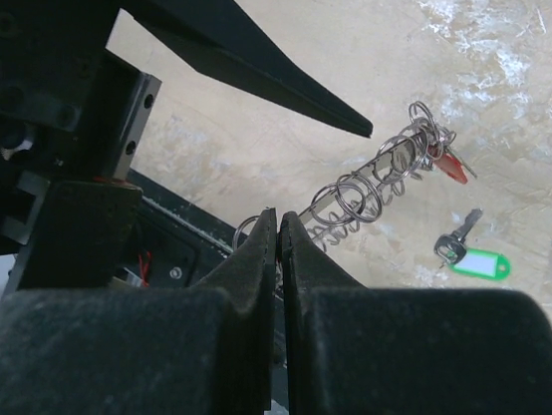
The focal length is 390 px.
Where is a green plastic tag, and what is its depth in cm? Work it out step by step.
Position in the image: (483, 264)
Endpoints: (477, 277), (483, 250)
Span in pixels = √((483 − 477)² + (277 − 250)²) = 28 px
Real span ≈ 2.3 cm
Distance = focal length × real span ÷ span in pixels = 390 × 2.3 ÷ 28 = 32.0 cm
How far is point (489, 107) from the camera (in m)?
0.32
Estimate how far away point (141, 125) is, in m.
0.16
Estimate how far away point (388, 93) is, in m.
0.36
